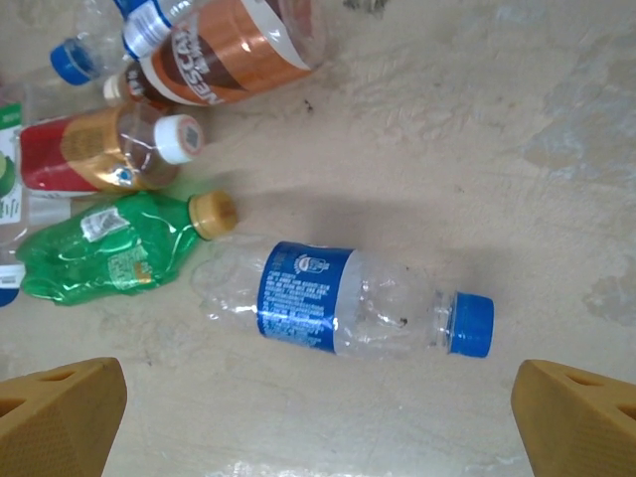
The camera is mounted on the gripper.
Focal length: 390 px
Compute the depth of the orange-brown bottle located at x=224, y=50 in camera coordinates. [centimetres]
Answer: 21.3 centimetres
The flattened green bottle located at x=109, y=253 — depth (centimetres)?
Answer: 26.6 centimetres
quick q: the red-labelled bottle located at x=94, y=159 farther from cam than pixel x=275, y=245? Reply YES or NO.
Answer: YES
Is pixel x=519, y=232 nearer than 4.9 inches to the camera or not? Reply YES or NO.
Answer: NO
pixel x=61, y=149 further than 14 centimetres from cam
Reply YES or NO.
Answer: YES
